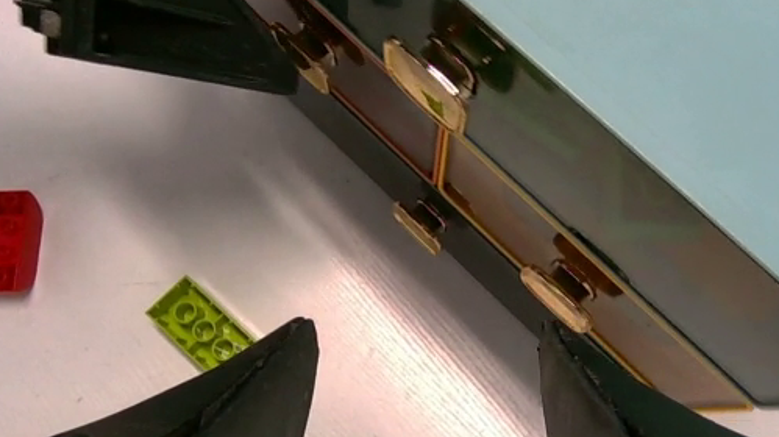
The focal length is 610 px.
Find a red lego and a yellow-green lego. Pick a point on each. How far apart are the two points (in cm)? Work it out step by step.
Red lego: at (0, 244), depth ~ 35.9 cm
Yellow-green lego: at (200, 320), depth ~ 35.7 cm
Difference across the image ~ 12.9 cm
Depth difference = 35.9 - 35.7 = 0.2 cm
Total distance = sqrt(difference across the image**2 + depth difference**2) = sqrt(12.9**2 + 0.2**2) = 12.9 cm
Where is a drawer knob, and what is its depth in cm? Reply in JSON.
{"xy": [554, 297], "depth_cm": 25.4}
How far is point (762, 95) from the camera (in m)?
0.172
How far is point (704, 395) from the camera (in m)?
0.227
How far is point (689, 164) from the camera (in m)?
0.161
